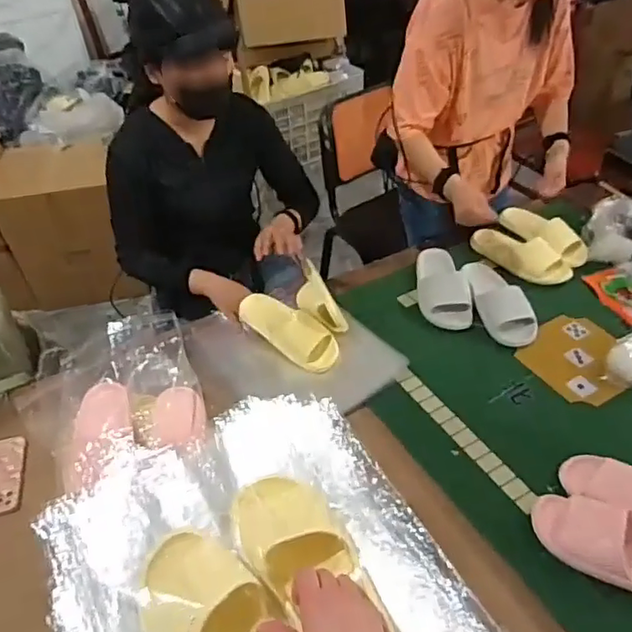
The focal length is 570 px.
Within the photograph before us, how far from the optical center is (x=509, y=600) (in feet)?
2.72

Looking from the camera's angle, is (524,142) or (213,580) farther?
(524,142)

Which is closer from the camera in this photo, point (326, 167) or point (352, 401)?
point (352, 401)

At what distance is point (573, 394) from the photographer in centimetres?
114.1

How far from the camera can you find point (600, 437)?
106.9 cm

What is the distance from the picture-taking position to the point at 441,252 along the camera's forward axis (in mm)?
1472

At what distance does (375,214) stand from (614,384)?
3.080 feet

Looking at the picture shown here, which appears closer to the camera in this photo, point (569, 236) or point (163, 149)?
point (163, 149)

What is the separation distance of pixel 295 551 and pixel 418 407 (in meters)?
0.51

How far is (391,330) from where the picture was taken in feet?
4.36

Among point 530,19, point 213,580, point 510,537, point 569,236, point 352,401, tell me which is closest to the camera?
point 213,580

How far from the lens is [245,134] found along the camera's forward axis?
53.56 inches

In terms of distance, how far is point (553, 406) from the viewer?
1.13 meters

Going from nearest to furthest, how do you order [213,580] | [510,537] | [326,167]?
1. [213,580]
2. [510,537]
3. [326,167]

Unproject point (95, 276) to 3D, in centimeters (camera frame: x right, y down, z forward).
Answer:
(-93.4, -16.5, 242.1)

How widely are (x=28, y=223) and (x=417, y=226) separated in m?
1.56

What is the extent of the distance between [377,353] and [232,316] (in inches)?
13.76

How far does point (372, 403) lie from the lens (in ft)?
3.74

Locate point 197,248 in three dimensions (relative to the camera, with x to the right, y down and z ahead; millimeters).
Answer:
(-287, -161, 1381)

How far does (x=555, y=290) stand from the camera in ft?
4.58

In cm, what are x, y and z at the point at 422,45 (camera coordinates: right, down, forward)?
(23.4, -59.1, 126.9)

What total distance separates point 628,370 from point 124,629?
3.409 ft

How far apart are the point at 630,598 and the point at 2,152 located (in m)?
2.55
